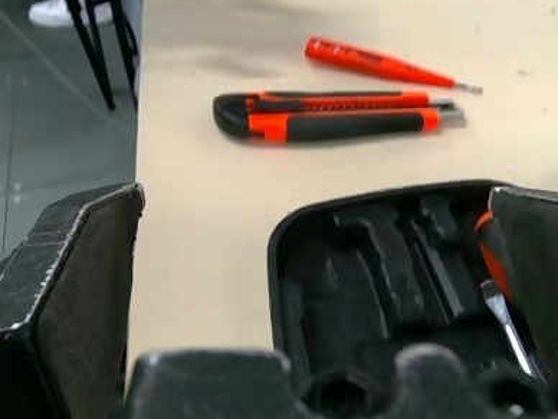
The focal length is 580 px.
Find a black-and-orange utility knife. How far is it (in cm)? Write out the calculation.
Position in the image: (273, 117)
Opposite edges: (215, 118), (463, 115)
Apparent size = √((463 − 215)² + (118 − 115)²) = 248 px
Real size ≈ 15.3 cm
Depth = focal length × real size / apparent size = 580 × 15.3 / 248 = 35.8 cm
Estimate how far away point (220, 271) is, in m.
0.27
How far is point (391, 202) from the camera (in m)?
0.27
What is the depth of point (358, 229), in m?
0.27
